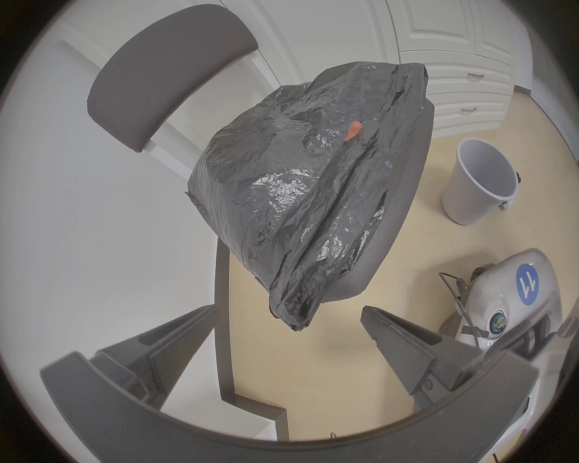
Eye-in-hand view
What's the camera depth reading for the spot at pixel 295,297, in centimetres? Just the number. -> 10.2
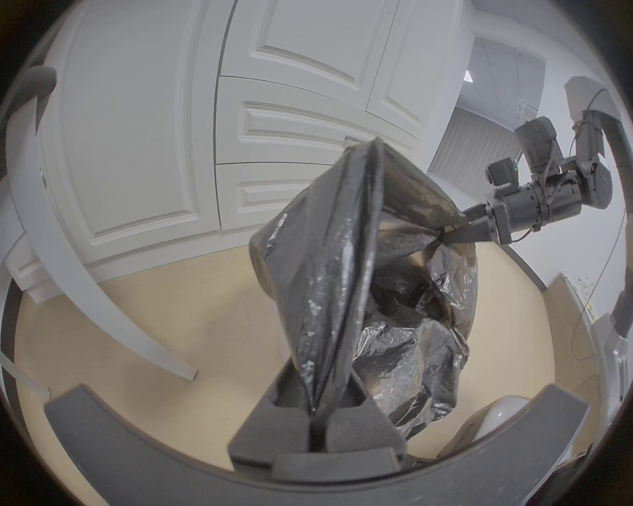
What's the camera depth reading for the spot at pixel 266,156, in centimetres? Just the number. -> 37.0
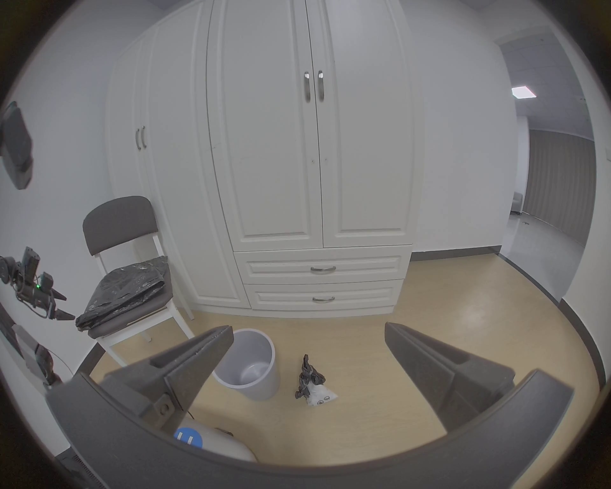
What's the camera depth reading for the spot at pixel 175,355, in centimetres? Just the number. -> 4.8
